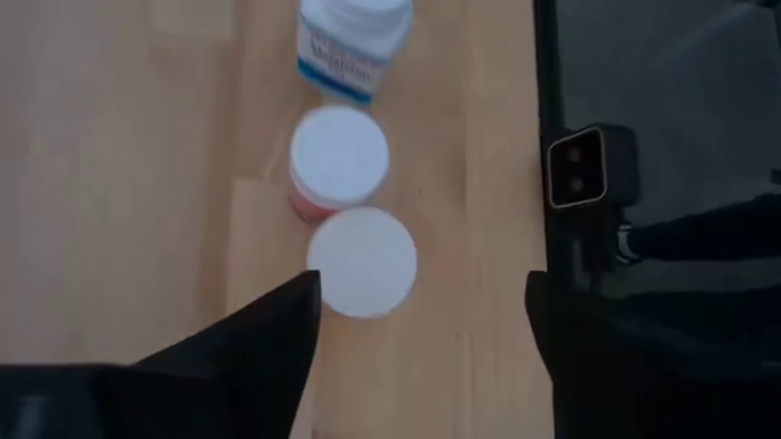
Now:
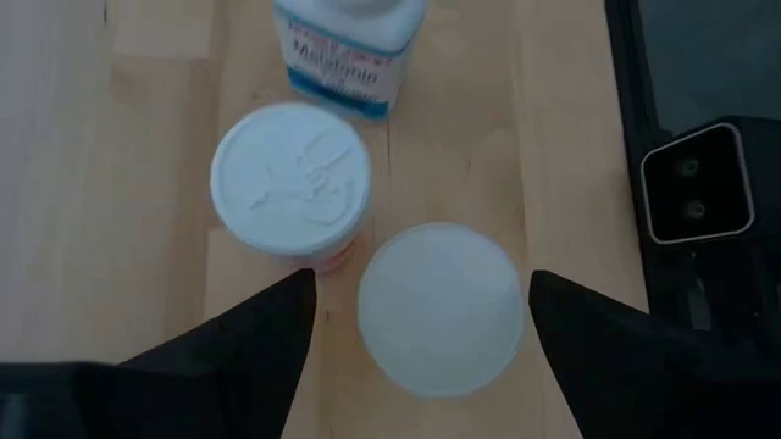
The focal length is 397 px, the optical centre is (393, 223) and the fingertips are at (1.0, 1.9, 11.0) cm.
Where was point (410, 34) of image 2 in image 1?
[398, 49]
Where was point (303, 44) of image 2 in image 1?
[318, 47]
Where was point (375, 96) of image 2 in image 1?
[365, 88]
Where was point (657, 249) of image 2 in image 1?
[553, 211]
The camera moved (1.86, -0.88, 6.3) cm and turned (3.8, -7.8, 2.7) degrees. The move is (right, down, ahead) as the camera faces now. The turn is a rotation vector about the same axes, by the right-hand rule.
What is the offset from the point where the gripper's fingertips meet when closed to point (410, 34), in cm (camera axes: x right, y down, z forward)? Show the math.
Match in image 1: (398, 49)
Lens distortion: small
Corrected for the turn = (398, 49) rotated by (-3.8, 7.8, -2.7) degrees = (444, 77)
Parallax in y = 77 - 34 = 43 px
Pixels from centre = 77 - 223 = -146 px
Depth = (focal length * move down - pixels from centre * move ahead) / parallax = (397 * (-0.88) - (-146) * 6.3) / 43 = (-349.36 - (-919.8)) / 43 = 570.44 / 43 = 13.3 cm
Right of the camera = (x - centre x) * depth / focal length = (410 - 393) * 13.3 / 397 = 0.6 cm
Down from the camera = (y - centre y) * depth / focal length = (34 - 223) * 13.3 / 397 = -6.3 cm
From the fingertips = (right, down, depth) - fingertips = (0.6, -6.3, 13.3) - (1.0, 1.9, 11.0) = (-0.4, -8.2, 2.3) cm
If I closed now, would that point be between the fingertips? no
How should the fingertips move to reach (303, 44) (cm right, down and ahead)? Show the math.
Match in image 1: (318, 47)
Lens distortion: small
Corrected for the turn = (318, 47) rotated by (-3.8, 7.8, -2.7) degrees = (367, 83)
Parallax in x = 367 - 303 = 64 px
Pixels from centre = 367 - 393 = -26 px
Depth = (focal length * move right - pixels from centre * move ahead) / parallax = (397 * 1.86 - (-26) * 6.3) / 64 = (738.42 - (-163.8)) / 64 = 902.22 / 64 = 14.1 cm
Right of the camera = (x - centre x) * depth / focal length = (303 - 393) * 14.1 / 397 = -3.2 cm
Down from the camera = (y - centre y) * depth / focal length = (44 - 223) * 14.1 / 397 = -6.4 cm
From the fingertips = (right, down, depth) - fingertips = (-3.2, -6.4, 14.1) - (1.0, 1.9, 11.0) = (-4.2, -8.3, 3.1) cm
If I closed now, would that point be between the fingertips? no
